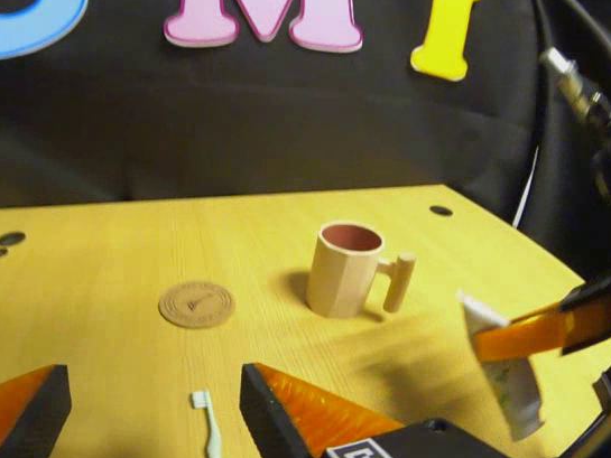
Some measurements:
> Tell me the distance from the viewpoint to pixel (314, 373). Use a full sentence.
In this image, the depth of pixel (314, 373) is roughly 0.335 m.
> 1 m — is pixel (201, 194) closer than that to the camera?
yes
> Tell me how much more distant pixel (345, 206) is than pixel (104, 373). Use a full sentence.
Along the optical axis, pixel (345, 206) lies beyond pixel (104, 373) by 0.459 m.
> How much distance lies between pixel (201, 194) and pixel (130, 44), point to point? Tell me briefly.
The distance of pixel (201, 194) from pixel (130, 44) is about 0.342 m.
